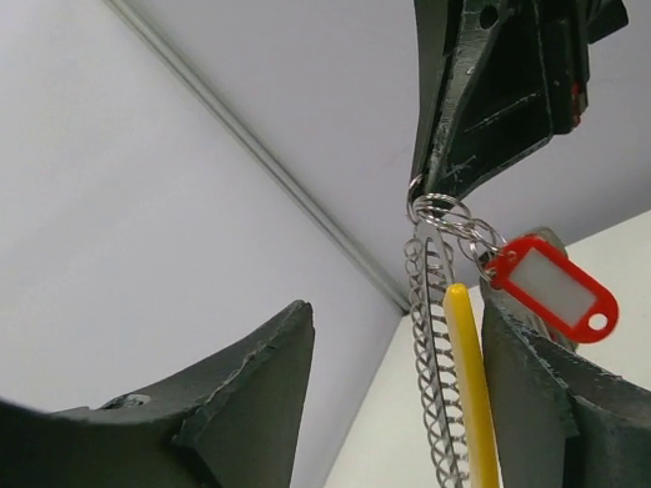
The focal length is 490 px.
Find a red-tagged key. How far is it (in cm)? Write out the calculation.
Pixel: (530, 268)
Endpoints: (537, 315), (572, 263)
Apparent size = √((572 − 537)² + (315 − 263)²) = 63 px
Real size ≈ 2.3 cm
Distance from the camera = focal length × real size / apparent size = 490 × 2.3 / 63 = 17.9 cm
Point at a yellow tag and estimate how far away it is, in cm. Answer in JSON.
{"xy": [471, 375], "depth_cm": 14.0}
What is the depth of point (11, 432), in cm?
3.9
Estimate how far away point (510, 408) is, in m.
0.111
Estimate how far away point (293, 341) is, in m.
0.120
